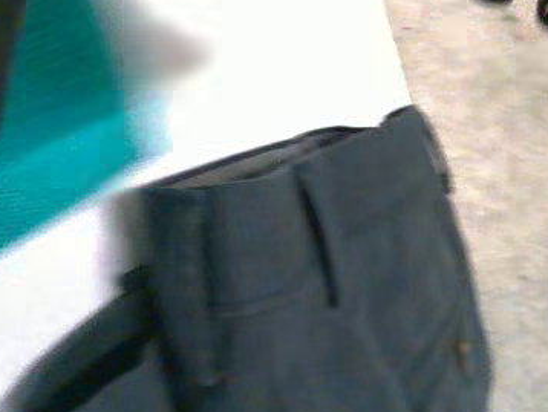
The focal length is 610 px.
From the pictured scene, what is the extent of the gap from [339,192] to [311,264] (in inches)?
1.51

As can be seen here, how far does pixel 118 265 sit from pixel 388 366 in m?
0.106

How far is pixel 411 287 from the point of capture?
26.2 cm

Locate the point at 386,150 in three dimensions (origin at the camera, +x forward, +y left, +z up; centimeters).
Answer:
(27.1, -5.1, 2.5)

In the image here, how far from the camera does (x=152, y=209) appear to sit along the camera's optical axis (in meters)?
0.186

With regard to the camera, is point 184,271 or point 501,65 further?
point 501,65

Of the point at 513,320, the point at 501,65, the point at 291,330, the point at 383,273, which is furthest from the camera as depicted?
the point at 513,320

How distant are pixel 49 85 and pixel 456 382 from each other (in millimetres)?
214

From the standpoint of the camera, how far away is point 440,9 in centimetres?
52.1

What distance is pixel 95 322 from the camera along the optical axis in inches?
7.79

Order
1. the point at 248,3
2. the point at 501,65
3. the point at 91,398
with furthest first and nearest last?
1. the point at 501,65
2. the point at 248,3
3. the point at 91,398

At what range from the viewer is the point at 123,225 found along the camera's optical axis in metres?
0.217

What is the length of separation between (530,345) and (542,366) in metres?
0.029

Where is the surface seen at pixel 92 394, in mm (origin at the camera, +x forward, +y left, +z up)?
(160, 46, -48)

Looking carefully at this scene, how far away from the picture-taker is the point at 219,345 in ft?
0.577

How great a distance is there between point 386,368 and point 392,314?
0.023 metres

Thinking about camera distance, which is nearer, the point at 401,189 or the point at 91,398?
the point at 91,398

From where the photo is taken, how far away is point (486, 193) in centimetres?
57.9

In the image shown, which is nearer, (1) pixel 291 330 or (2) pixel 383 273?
(1) pixel 291 330

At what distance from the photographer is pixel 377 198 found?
255 millimetres

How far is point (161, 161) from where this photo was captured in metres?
0.239

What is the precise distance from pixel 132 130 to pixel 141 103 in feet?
0.045

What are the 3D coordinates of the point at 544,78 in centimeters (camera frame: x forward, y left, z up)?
(51.0, -23.8, 11.2)
